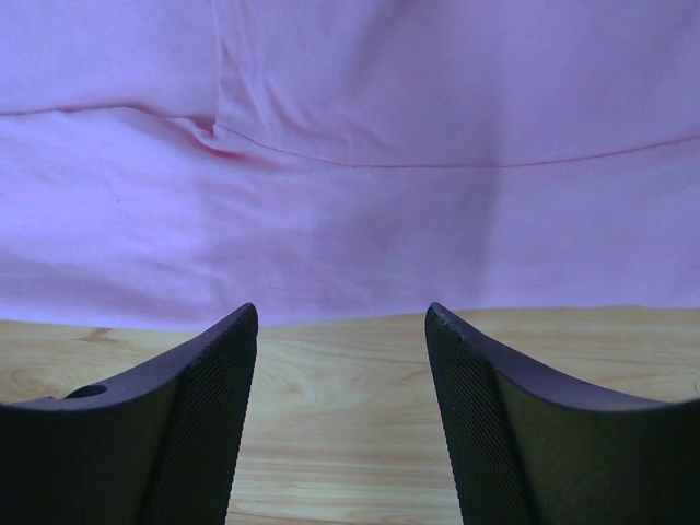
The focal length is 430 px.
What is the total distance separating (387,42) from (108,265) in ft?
0.54

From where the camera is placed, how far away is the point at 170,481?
0.08 meters

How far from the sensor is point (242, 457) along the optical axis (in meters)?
0.25

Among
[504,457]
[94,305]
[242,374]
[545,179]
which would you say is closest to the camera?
[504,457]

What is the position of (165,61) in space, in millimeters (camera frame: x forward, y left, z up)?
(165, 71, 78)

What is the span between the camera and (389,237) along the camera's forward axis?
178 millimetres

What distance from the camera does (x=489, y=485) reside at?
88 millimetres

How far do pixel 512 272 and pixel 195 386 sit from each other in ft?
0.44

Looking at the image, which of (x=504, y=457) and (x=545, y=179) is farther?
(x=545, y=179)

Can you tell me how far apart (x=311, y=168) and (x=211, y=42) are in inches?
2.38

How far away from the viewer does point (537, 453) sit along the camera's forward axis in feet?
0.22

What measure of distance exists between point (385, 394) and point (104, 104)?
18.3 centimetres

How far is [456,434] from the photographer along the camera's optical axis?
0.11 meters

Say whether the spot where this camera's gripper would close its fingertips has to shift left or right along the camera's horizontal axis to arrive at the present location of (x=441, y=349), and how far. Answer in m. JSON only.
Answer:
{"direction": "right", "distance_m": 0.031}

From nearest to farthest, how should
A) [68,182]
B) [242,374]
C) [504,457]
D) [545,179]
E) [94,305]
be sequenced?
[504,457] → [242,374] → [545,179] → [68,182] → [94,305]

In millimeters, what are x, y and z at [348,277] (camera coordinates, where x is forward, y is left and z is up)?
(189, -1, -7)

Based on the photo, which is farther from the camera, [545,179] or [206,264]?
[206,264]

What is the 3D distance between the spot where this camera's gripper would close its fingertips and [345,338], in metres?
0.06

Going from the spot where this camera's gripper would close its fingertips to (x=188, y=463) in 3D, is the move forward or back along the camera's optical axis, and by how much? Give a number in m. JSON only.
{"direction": "back", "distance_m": 0.064}

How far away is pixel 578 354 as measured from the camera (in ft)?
0.61

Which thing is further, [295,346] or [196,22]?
[295,346]

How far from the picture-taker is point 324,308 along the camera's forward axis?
19.7 centimetres

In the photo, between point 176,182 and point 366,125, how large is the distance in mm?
87

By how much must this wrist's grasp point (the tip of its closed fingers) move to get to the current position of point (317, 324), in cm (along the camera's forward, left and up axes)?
(5.3, 1.2, -1.0)

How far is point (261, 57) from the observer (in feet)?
0.52

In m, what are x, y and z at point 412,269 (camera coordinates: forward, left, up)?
(0.182, -0.029, -0.004)

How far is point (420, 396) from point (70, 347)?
0.19m
